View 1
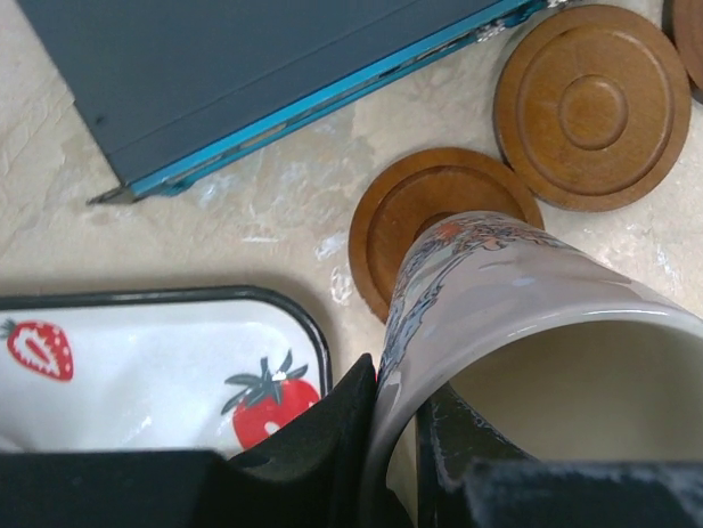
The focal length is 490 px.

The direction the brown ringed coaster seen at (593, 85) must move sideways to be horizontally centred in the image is left.
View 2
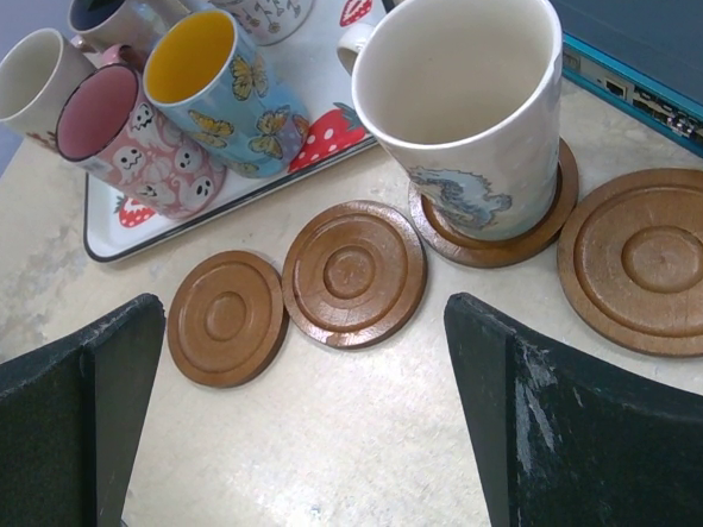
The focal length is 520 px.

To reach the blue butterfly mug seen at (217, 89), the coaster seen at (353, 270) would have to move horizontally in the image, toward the left.
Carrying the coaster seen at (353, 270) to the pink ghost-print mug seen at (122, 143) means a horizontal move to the left in the frame.
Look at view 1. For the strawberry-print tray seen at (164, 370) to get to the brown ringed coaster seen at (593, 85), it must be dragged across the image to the right.
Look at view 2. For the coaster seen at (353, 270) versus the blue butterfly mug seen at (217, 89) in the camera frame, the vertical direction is down.
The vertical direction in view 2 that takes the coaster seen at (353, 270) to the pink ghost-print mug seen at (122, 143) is up.
